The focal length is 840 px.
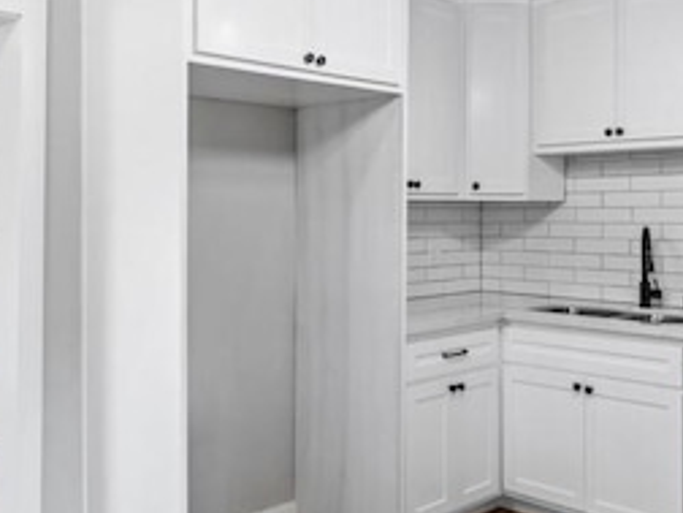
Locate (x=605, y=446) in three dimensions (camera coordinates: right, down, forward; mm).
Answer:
(1092, 770, 3472)

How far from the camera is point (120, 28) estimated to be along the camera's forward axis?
2.87 m

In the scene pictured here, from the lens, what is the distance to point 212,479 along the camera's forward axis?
3617 millimetres

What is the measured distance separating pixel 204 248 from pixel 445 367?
1.12 metres

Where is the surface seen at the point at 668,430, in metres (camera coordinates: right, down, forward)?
(1.28, 0.67, 3.27)

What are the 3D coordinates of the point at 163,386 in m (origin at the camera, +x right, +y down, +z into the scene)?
(-0.54, 0.40, 2.70)

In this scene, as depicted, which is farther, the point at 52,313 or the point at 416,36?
the point at 416,36

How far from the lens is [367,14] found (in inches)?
122

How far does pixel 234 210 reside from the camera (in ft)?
11.8

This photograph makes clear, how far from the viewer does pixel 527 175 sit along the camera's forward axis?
406cm

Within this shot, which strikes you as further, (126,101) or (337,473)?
(337,473)

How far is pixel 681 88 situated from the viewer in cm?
350

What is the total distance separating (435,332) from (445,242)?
961mm

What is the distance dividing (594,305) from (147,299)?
226 cm

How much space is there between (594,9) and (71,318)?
2610 mm

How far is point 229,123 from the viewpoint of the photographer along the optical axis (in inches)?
141

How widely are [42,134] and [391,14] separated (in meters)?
1.35

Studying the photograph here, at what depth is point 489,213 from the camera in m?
4.55

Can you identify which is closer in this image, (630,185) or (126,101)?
(126,101)

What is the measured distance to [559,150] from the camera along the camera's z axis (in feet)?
13.0

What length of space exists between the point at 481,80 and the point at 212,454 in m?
2.11
